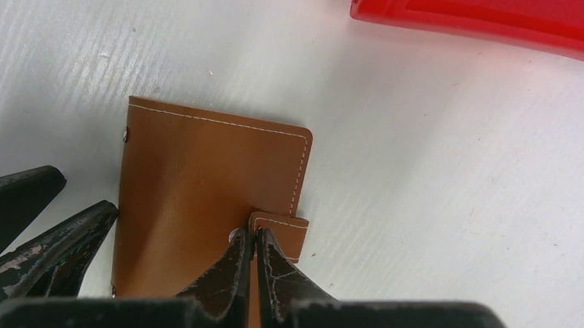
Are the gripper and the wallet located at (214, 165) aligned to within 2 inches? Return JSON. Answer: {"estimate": true}
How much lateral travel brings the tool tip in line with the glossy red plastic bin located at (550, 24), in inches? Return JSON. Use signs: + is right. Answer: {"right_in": 4.3}
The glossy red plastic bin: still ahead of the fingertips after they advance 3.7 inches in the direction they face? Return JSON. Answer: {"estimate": false}
